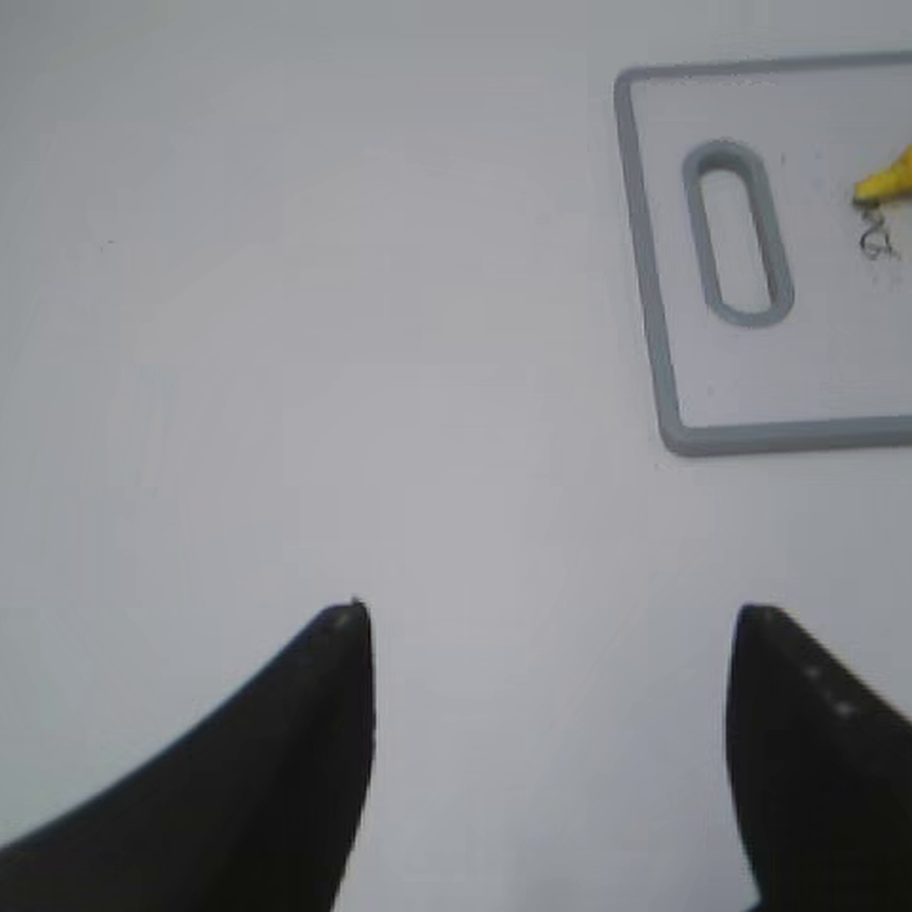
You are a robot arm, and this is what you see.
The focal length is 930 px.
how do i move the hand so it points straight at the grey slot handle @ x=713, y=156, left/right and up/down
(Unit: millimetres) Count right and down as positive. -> 86, -36
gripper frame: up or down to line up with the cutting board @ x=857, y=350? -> down
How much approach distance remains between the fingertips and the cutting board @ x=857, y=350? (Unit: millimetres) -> 292
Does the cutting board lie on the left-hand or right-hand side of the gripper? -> right
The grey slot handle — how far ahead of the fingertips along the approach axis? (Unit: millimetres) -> 383
